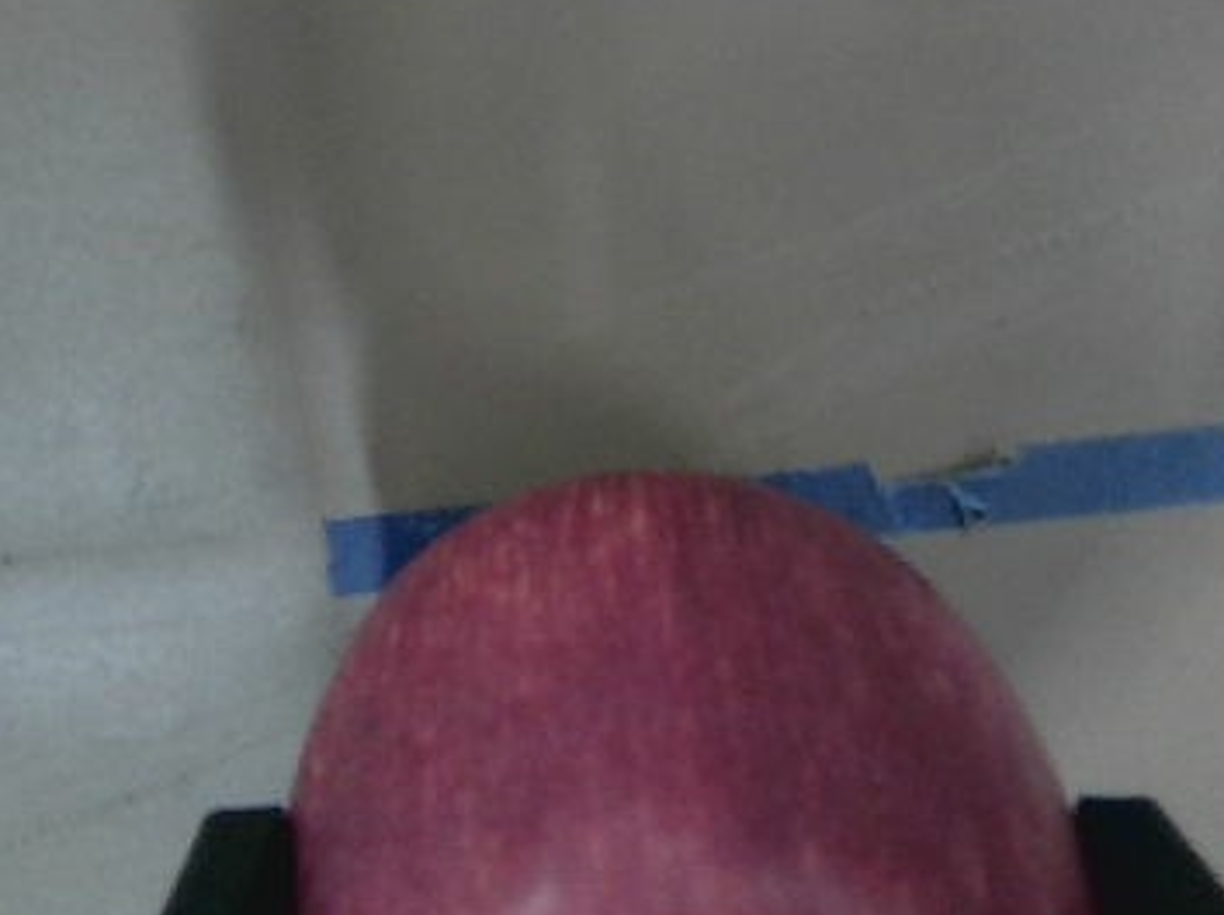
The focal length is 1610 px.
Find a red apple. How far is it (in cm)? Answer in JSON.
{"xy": [681, 826], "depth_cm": 12.3}
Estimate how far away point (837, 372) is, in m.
0.17
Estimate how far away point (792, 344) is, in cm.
16.7
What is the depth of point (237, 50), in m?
0.15
